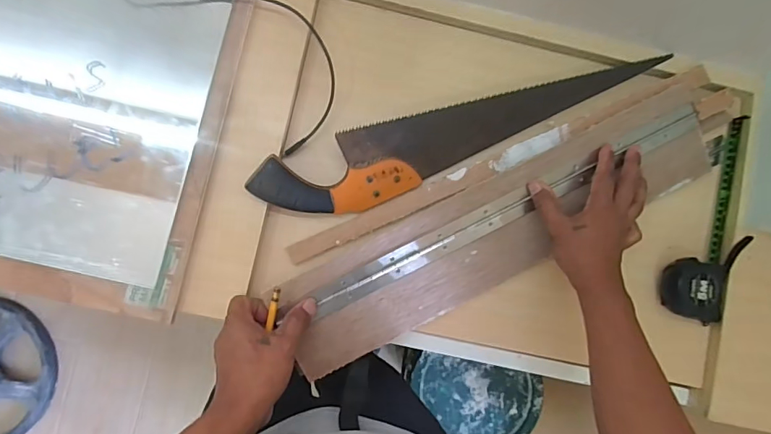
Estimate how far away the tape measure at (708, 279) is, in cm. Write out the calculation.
Edges: (749, 117), (674, 312)
Physical size ≈ 26.1 cm
Size in the image = sqrt((749 - 674)^2 + (312 - 117)^2) = 209 px
Focal length ≈ 450 px
Depth = focal length * physical size / size in the image = 450 * 26.1 / 209 = 56.2 cm
